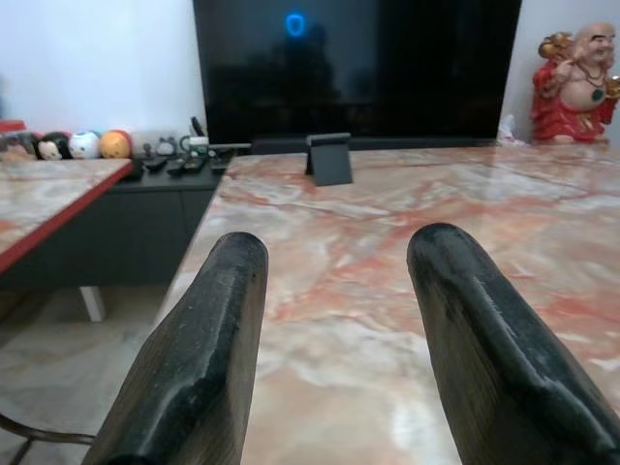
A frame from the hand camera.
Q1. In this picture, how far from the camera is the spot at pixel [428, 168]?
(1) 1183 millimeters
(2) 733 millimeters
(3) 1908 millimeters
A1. 2

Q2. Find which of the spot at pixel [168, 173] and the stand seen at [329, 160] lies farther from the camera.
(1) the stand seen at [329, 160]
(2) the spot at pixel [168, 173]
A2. 2

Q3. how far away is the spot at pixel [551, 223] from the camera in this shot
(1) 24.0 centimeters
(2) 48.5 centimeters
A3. 2

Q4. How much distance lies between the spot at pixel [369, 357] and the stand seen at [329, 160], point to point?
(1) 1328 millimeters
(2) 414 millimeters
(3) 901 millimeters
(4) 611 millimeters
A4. 2

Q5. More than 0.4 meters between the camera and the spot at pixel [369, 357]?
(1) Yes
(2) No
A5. 2

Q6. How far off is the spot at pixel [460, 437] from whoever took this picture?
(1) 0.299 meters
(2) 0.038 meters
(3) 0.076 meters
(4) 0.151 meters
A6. 3

